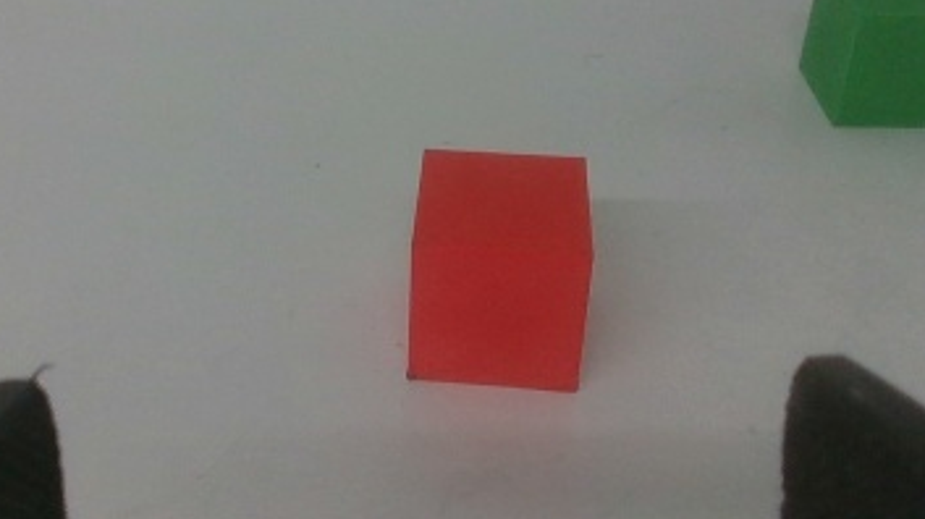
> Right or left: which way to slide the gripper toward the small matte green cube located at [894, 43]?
Right
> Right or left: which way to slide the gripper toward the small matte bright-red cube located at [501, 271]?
Right
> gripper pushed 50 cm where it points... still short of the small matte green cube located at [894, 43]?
Nope
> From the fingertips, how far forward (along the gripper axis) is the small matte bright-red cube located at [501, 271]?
About 195 mm
